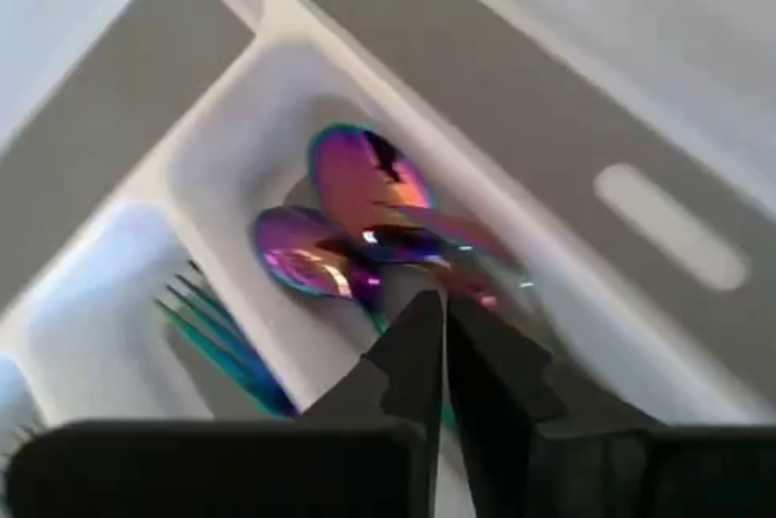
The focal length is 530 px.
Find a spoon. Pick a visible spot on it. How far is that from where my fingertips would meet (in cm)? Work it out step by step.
Where the fingertips would meet: pixel (445, 315), depth ~ 10.9 cm
Spoon: pixel (310, 257), depth ~ 12.7 cm
Forward = object depth - fingertip depth = 12.7 - 10.9 = 1.8 cm
Right of the fingertips ~ -3.1 cm
Down from the fingertips ~ -1.1 cm
Straight-line distance = sqrt(forward**2 + right**2 + down**2) = sqrt(1.8**2 + (-3.1)**2 + (-1.1)**2) = 3.7 cm
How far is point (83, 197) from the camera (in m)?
0.206
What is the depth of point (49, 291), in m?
0.139
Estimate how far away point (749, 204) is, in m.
0.129
